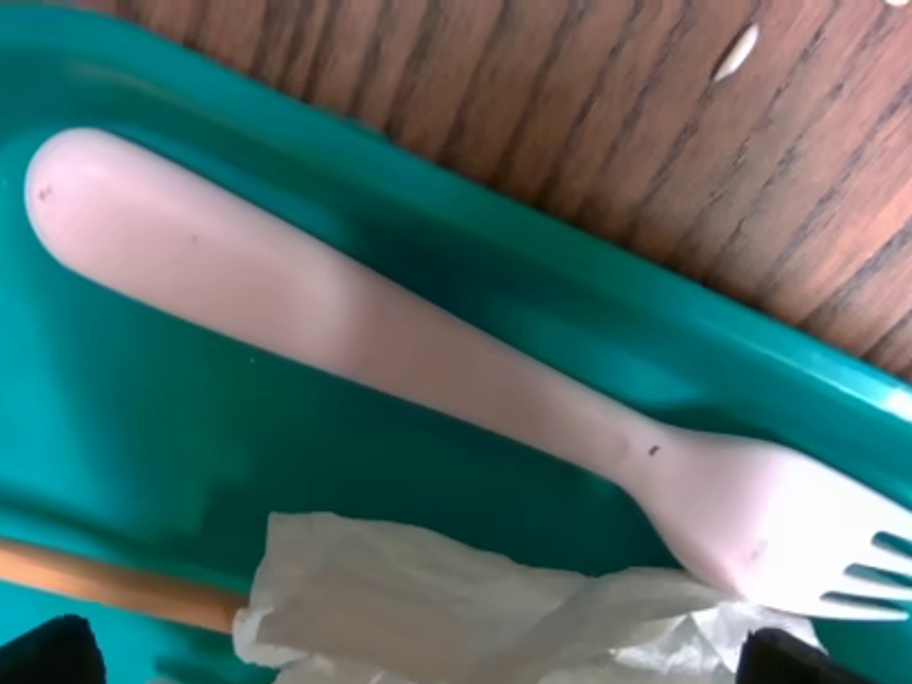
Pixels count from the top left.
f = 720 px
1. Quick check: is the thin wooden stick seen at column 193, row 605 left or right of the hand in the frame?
Left
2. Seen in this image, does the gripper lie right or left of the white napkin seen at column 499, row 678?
Left
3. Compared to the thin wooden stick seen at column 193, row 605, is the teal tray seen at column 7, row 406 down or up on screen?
Up
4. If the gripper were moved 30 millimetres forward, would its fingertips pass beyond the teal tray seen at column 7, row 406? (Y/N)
N
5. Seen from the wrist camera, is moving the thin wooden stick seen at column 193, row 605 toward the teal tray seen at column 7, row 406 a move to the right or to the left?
Left
